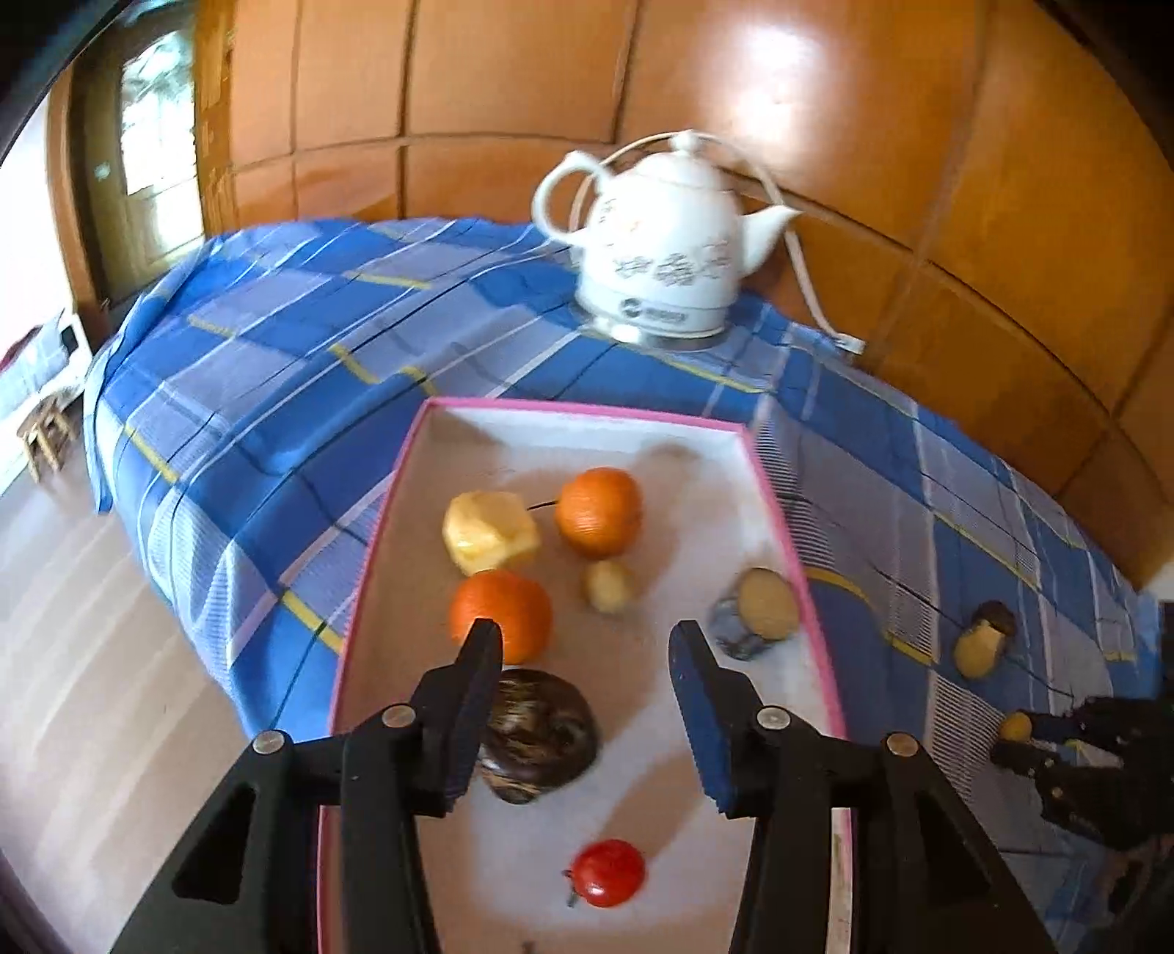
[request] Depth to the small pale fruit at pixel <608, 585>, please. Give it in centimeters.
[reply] 18.5 cm.
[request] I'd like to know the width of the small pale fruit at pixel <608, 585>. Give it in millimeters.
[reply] 20 mm.
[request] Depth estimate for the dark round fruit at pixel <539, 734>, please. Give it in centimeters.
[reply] 13.6 cm.
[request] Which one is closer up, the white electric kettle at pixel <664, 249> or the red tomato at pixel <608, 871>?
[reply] The red tomato.
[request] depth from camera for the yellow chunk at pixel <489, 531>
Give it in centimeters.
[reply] 18.4 cm.
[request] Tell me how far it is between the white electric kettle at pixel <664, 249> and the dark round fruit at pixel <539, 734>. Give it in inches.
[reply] 13.3 in.
